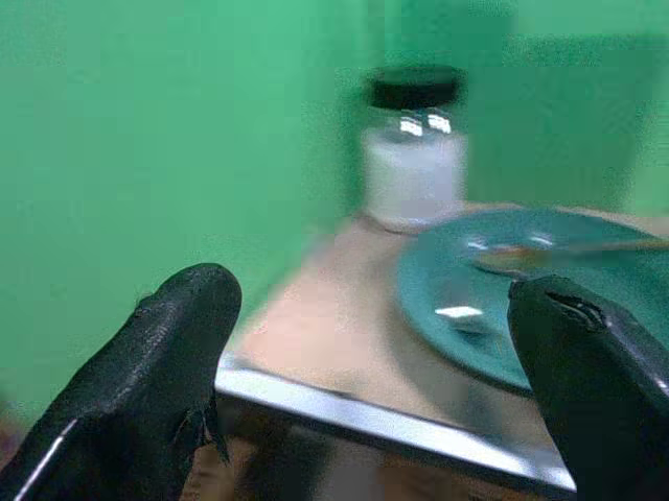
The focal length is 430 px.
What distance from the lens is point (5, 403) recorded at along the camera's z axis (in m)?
0.194

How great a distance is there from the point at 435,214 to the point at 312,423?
0.819 feet

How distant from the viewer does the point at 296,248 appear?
38.4 centimetres

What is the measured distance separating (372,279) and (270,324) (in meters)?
0.099

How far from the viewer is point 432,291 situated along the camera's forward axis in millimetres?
335

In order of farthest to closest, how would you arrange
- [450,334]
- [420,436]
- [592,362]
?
[450,334], [420,436], [592,362]

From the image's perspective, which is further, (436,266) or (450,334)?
(436,266)

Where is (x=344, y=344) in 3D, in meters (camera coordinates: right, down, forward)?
(0.005, 0.069, 0.314)

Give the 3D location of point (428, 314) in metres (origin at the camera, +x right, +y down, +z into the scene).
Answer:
(0.065, 0.046, 0.309)

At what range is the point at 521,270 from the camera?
0.363 m

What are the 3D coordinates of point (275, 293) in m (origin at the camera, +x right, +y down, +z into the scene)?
(-0.054, 0.036, 0.366)

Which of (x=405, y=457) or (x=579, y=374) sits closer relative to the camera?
(x=579, y=374)

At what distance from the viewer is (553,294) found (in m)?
0.084

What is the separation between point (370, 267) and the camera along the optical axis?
391 millimetres

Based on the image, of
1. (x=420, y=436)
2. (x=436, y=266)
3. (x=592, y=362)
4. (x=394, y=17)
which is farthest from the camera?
(x=394, y=17)

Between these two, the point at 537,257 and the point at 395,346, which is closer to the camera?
the point at 395,346

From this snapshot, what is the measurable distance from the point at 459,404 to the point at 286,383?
114mm

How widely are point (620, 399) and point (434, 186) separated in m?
0.369

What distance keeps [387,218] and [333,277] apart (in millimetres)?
100

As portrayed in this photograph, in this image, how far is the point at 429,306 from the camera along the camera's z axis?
318mm

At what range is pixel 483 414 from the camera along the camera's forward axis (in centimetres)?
25.9

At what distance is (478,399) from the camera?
268mm

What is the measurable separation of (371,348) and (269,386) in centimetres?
7.8
